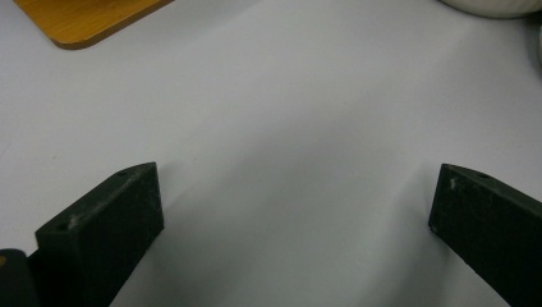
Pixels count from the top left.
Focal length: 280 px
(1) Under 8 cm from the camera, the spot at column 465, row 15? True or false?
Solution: false
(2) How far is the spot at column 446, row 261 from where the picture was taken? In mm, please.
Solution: 92 mm
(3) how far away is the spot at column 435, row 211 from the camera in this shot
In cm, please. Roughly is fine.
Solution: 9 cm
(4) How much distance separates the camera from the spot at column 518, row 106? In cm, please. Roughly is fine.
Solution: 12 cm
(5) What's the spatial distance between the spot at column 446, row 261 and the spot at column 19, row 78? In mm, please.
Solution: 192 mm
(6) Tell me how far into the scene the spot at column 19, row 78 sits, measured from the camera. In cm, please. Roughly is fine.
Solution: 13 cm
